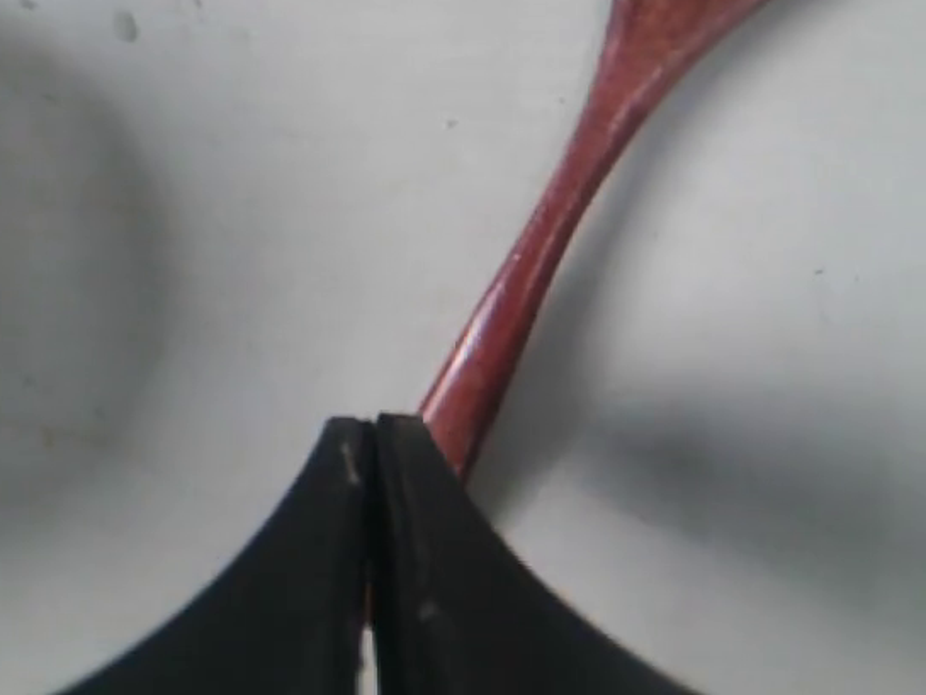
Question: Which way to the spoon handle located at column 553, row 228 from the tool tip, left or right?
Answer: Right.

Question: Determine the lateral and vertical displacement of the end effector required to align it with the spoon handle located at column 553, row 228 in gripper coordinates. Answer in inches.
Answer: Right by 1.2 in, up by 1.0 in.

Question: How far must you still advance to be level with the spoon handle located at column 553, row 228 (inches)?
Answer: Roughly 1.3 in.

